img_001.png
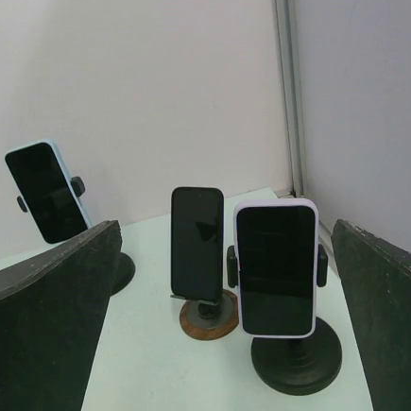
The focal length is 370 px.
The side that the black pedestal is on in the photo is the right.
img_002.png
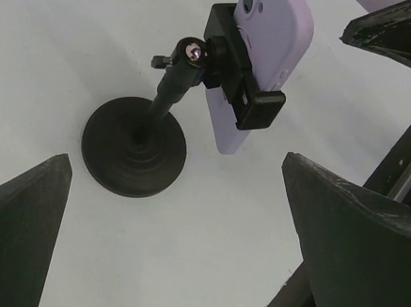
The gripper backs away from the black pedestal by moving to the right.
